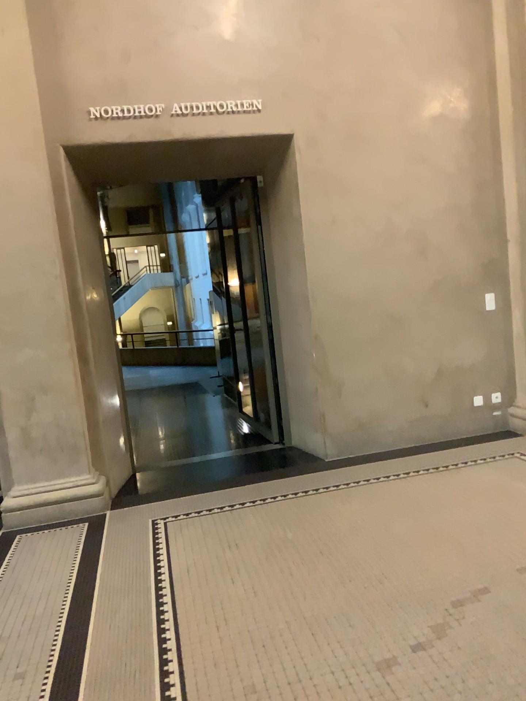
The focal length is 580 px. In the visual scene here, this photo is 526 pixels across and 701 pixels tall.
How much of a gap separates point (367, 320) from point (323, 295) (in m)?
0.46

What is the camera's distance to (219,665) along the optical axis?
2.39 meters

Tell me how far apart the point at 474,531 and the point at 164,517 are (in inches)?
78.6

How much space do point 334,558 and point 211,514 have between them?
109 centimetres

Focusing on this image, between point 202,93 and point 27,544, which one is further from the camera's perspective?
point 202,93

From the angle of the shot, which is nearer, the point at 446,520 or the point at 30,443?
the point at 446,520

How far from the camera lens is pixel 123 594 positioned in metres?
3.01

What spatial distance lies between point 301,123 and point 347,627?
3.71 metres

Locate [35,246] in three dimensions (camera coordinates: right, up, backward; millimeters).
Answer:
(-1627, 694, -4172)

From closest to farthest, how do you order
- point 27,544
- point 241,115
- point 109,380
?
point 27,544 → point 241,115 → point 109,380

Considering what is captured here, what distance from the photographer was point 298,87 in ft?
15.4

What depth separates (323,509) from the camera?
3836mm

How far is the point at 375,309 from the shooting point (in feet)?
16.2

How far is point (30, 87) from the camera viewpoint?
409 cm

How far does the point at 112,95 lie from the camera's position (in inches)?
171

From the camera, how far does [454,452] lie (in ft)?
15.5

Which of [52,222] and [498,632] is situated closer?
[498,632]

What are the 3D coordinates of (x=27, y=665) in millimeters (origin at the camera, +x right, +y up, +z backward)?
(-1014, -1396, -2508)

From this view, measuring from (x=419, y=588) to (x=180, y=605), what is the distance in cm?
116

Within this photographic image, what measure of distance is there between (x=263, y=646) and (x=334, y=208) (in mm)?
3382

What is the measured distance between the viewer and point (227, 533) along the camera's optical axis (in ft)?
11.9

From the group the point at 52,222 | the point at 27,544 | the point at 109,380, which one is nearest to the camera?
the point at 27,544

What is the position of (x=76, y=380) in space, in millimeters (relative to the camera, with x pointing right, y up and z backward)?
(-1378, -282, -4316)
